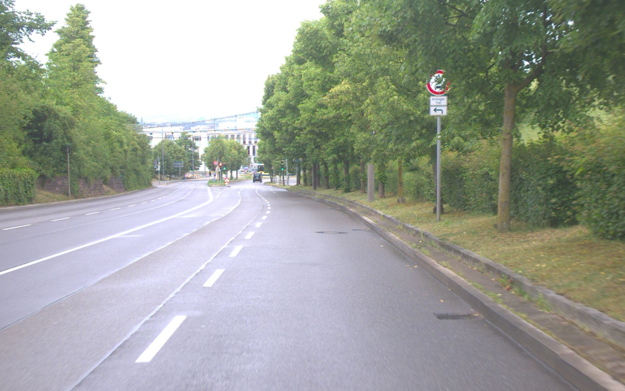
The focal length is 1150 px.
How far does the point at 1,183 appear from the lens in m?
43.4

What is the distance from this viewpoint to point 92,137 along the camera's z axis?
63958mm

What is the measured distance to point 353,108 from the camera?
4824cm

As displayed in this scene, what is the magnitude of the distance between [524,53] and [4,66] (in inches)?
1172

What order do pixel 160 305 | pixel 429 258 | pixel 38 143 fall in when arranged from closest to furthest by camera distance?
pixel 160 305 < pixel 429 258 < pixel 38 143

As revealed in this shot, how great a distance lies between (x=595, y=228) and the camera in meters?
18.8

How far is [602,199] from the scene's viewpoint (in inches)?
640

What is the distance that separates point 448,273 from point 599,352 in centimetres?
763

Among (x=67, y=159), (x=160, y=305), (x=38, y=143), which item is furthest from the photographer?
(x=67, y=159)

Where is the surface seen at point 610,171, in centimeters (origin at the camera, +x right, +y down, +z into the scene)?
(407, -33, 1577)

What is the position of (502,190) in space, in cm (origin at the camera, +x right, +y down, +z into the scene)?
(418, -10, 2541)

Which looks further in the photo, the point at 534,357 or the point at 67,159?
the point at 67,159

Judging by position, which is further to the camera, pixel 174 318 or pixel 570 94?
pixel 570 94

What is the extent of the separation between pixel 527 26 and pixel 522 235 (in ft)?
12.4

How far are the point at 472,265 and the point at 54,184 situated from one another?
4601cm

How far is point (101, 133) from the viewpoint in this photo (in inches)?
2783

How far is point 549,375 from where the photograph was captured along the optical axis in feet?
28.9

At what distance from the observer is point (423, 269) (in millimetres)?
18085

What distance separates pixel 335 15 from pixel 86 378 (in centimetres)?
5200

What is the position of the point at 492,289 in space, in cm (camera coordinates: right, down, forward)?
(212, 110, 1358)

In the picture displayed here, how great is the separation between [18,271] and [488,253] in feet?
22.9

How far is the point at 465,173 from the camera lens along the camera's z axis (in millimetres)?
30595

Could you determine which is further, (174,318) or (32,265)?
(32,265)
